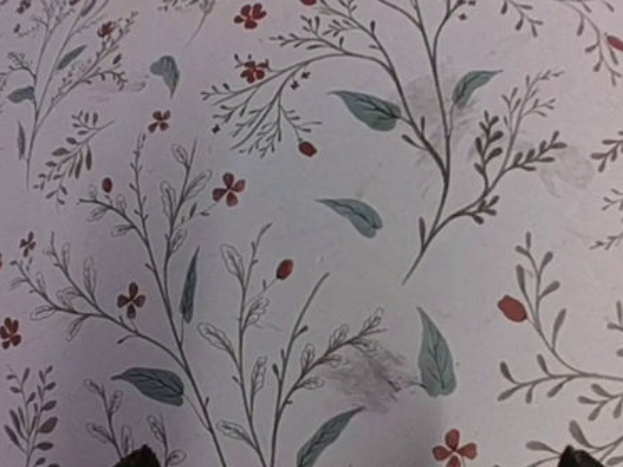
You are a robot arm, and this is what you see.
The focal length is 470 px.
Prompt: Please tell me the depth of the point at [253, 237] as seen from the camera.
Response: The depth is 184 millimeters.

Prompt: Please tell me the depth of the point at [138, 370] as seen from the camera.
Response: The depth is 180 millimeters.

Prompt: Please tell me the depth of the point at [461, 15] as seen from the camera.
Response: The depth is 191 millimeters.

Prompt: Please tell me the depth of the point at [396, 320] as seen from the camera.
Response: The depth is 163 millimeters.

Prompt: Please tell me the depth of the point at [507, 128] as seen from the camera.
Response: The depth is 172 millimeters.

